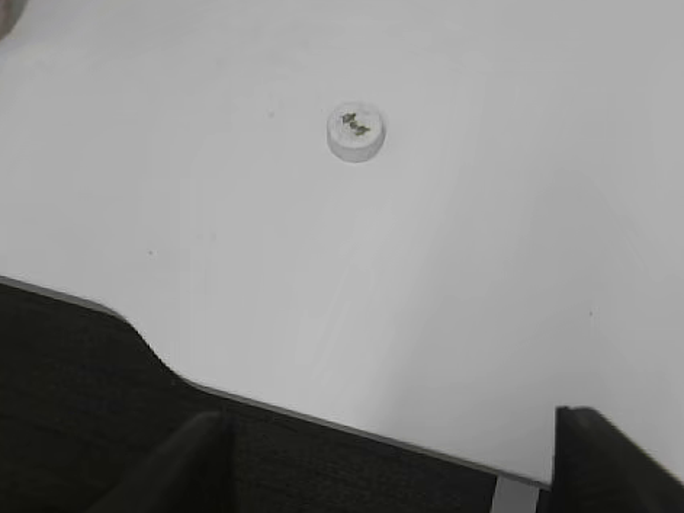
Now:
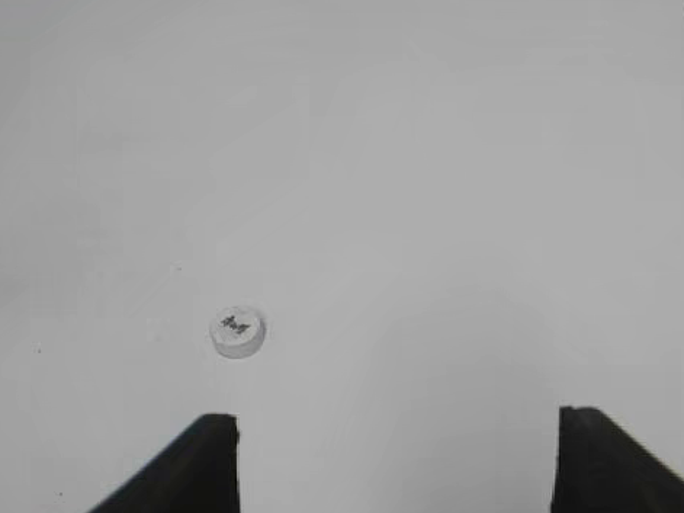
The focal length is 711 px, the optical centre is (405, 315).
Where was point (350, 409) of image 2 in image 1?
[450, 250]
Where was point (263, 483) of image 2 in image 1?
[345, 300]
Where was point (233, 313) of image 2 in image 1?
[355, 110]
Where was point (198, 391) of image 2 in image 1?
[301, 186]
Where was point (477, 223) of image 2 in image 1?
[649, 75]
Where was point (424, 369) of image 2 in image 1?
[539, 230]
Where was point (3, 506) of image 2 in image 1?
[96, 247]
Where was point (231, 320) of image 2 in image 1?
[352, 118]
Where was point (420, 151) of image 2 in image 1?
out of view
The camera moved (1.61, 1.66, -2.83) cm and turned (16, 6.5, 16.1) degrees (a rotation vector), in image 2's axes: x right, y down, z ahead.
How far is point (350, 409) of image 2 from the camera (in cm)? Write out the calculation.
Match in image 1: (450, 250)
Lens distortion: small
Corrected for the turn = (450, 250) rotated by (-16, -6.5, -16.1) degrees = (378, 449)
Shift in y = 449 − 409 = 40 px
Pixels from centre = 449 − 315 = 134 px
Depth = (focal length × move down − pixels from centre × move ahead) ÷ shift = (711 × 1.66 − 134 × (-2.83)) ÷ 40 = (1180.26 − (-379.22)) ÷ 40 = 1559.48 ÷ 40 = 39.0 cm
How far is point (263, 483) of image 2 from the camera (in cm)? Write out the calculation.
Match in image 1: (345, 300)
Lens distortion: small
Corrected for the turn = (345, 300) rotated by (-16, -6.5, -16.1) degrees = (286, 532)
Shift in y = 532 − 483 = 49 px
Pixels from centre = 532 − 315 = 217 px
Depth = (focal length × move down − pixels from centre × move ahead) ÷ shift = (711 × 1.66 − 217 × (-2.83)) ÷ 49 = (1180.26 − (-614.11)) ÷ 49 = 1794.37 ÷ 49 = 36.6 cm
